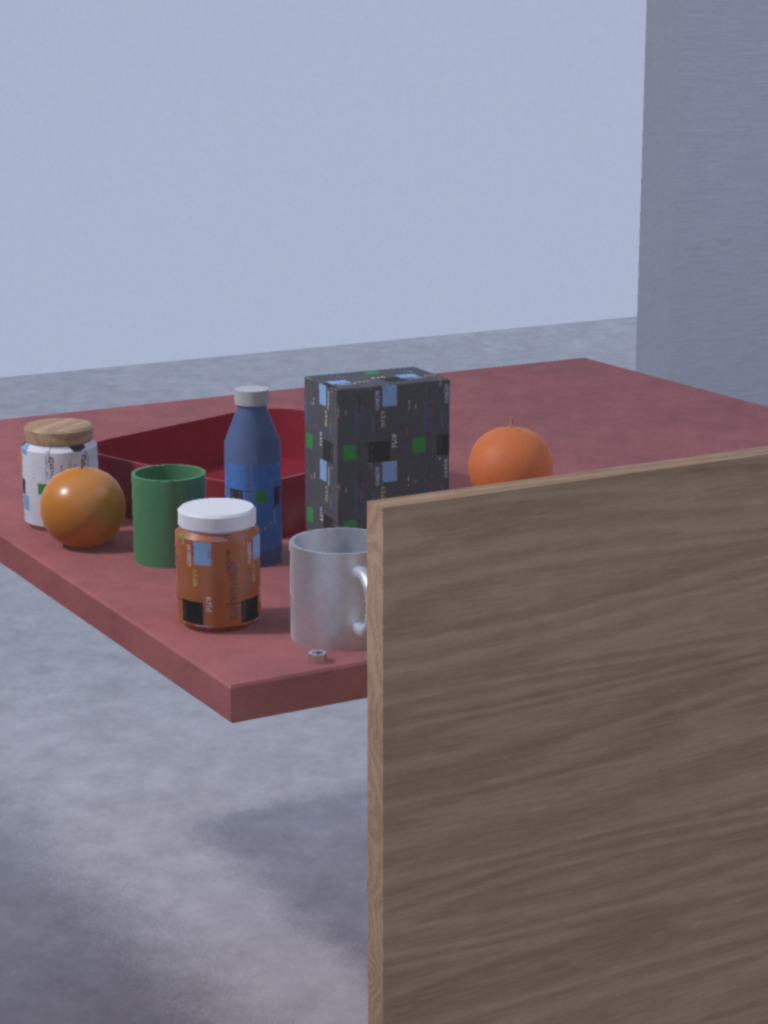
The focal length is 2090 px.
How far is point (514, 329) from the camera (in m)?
7.33
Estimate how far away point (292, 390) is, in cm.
264.4
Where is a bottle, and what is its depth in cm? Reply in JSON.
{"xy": [256, 467], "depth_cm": 182.9}
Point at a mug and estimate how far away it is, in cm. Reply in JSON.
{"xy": [329, 589], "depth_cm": 161.2}
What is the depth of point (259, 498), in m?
1.84
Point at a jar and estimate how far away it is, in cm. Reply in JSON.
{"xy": [217, 565], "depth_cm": 165.0}
